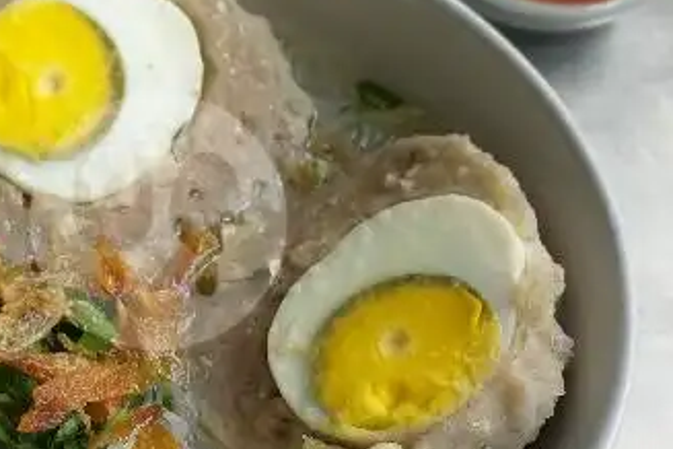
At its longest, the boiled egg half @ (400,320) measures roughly 53 mm.
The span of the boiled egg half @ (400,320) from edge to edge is 37 mm.
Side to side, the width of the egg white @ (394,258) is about 36 mm.
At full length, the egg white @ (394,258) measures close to 51 mm.
